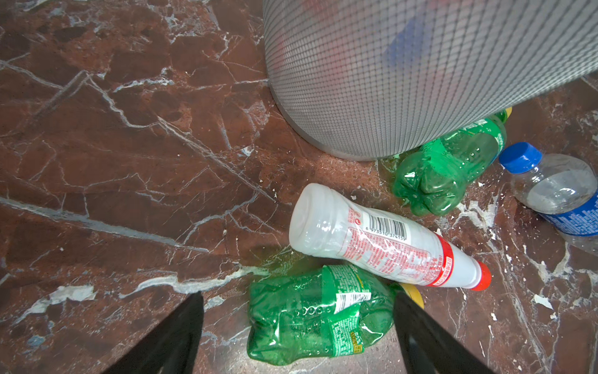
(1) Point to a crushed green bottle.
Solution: x=310, y=317
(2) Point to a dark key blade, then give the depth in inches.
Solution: This image doesn't seem to have a dark key blade in it.
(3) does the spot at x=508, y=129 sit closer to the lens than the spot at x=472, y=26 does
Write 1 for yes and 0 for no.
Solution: 0
